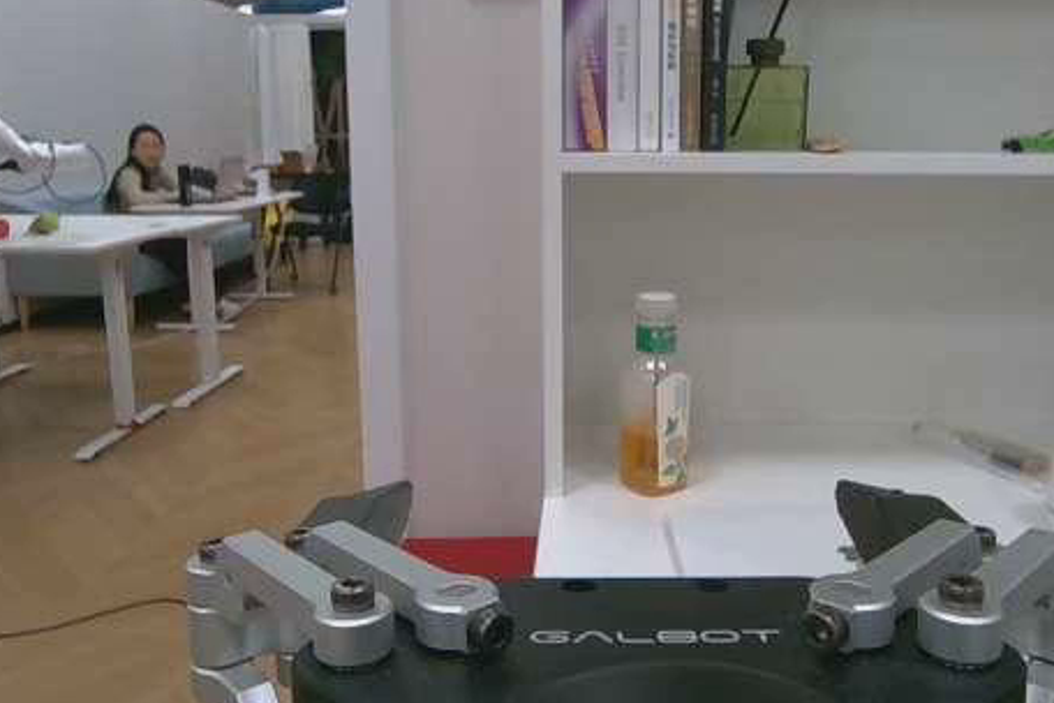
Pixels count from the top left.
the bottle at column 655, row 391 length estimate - 20.6cm
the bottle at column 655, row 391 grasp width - 6.5cm
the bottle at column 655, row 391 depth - 89.9cm
